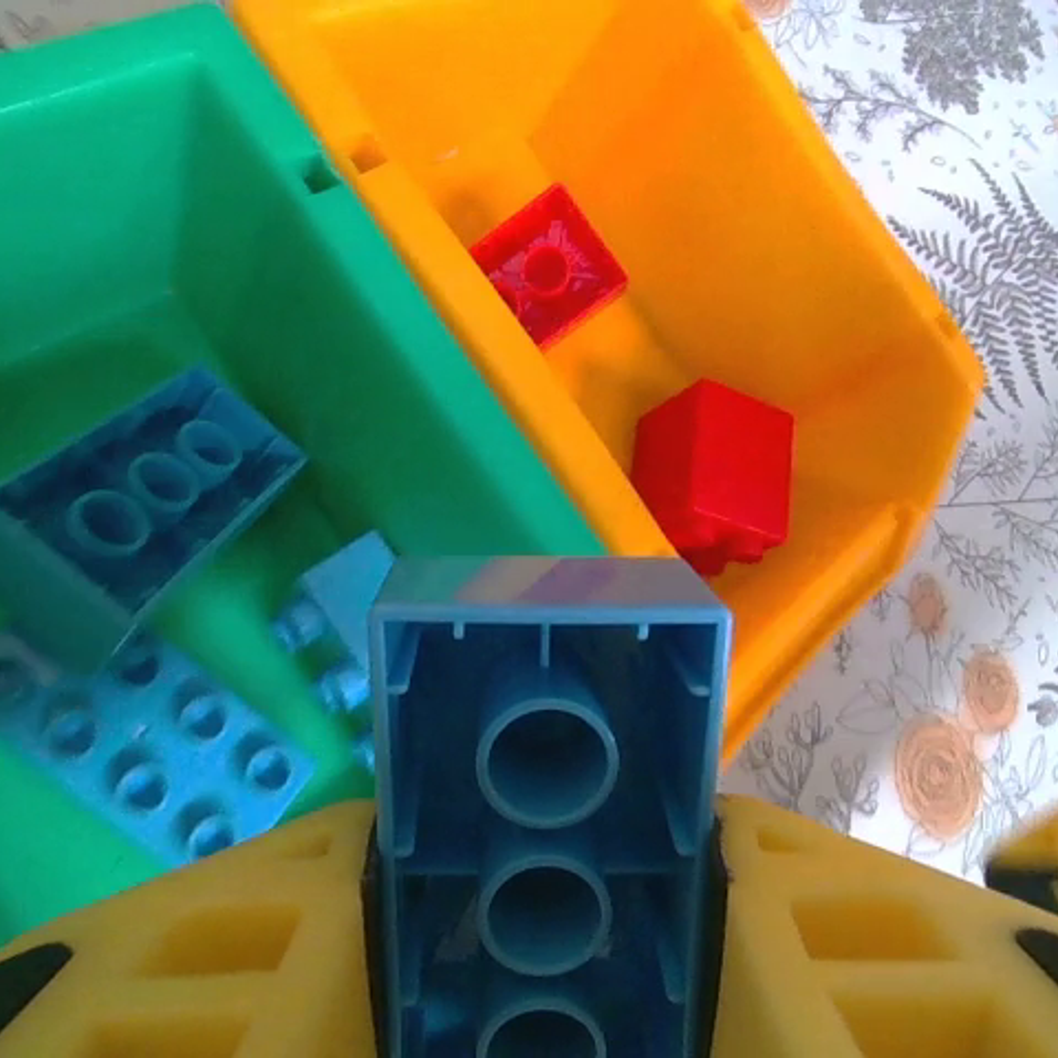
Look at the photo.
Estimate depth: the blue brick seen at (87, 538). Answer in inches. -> Somewhere near 5.6 inches.
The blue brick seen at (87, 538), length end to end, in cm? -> I'd say 6.2 centimetres.
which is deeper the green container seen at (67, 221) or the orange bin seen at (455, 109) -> It would be the orange bin.
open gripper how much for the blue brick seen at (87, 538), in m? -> It's about 0.030 metres across.
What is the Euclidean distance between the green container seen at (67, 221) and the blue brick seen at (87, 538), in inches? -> Straight line: 2.3 inches.
